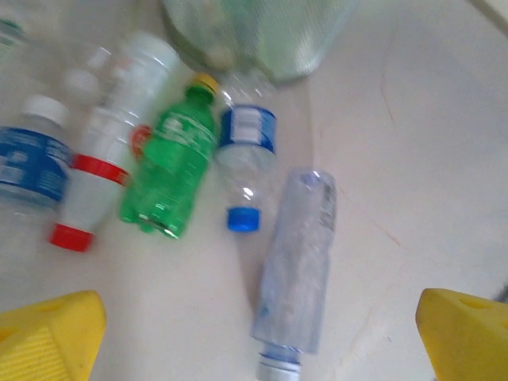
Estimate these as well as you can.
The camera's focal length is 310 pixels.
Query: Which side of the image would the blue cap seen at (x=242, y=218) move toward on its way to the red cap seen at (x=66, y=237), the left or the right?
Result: Left
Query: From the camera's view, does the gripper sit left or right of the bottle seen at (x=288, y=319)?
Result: Left
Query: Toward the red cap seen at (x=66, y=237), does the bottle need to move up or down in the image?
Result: Up
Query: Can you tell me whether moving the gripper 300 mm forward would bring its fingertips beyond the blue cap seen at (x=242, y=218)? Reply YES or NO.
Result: YES
